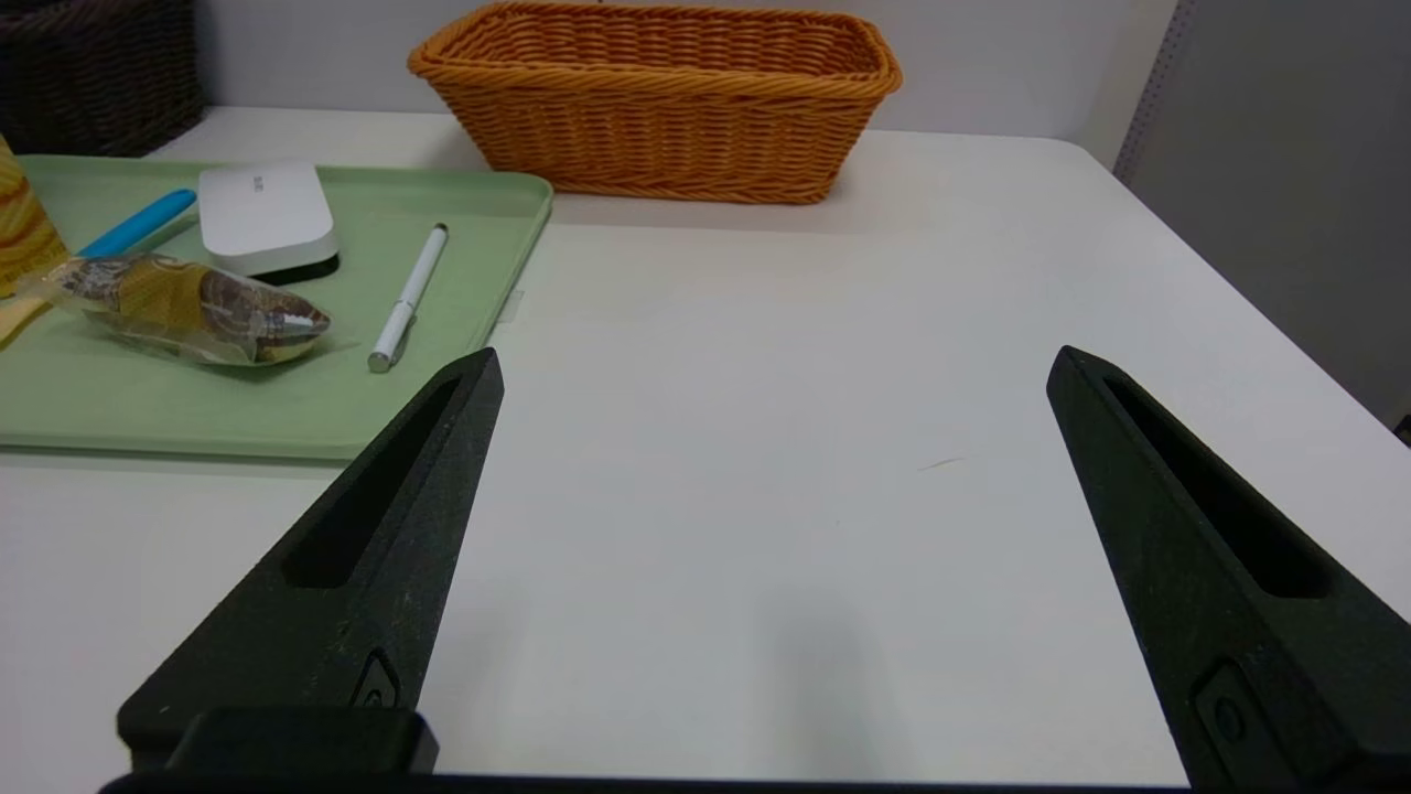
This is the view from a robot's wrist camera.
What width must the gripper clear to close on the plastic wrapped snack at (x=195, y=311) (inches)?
1.6
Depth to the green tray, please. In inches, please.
12.0
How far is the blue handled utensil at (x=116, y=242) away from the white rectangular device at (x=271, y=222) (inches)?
3.4
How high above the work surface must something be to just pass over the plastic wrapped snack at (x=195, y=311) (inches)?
1.6
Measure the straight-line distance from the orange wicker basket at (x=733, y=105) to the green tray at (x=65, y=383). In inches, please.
13.6
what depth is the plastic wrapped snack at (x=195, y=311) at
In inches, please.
11.8
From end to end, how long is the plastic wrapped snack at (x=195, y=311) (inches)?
4.8
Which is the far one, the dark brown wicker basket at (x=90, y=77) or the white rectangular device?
dark brown wicker basket
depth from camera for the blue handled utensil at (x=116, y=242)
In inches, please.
14.7
